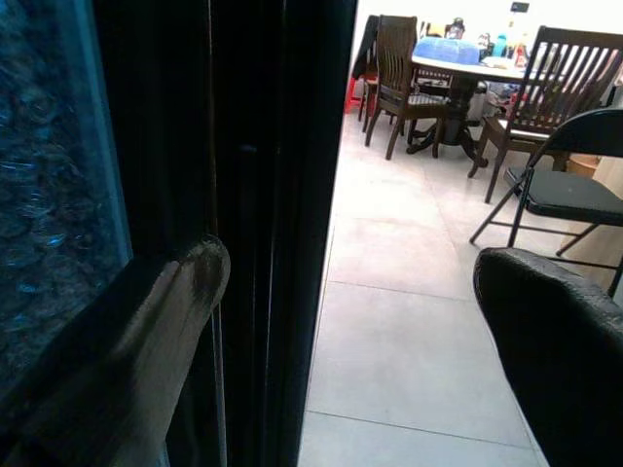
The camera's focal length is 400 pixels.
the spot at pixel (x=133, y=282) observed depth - 7 centimeters
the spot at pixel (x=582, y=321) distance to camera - 7 centimeters
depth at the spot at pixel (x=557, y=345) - 7 centimeters
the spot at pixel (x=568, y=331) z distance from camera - 7 centimeters
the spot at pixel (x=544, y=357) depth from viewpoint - 8 centimeters
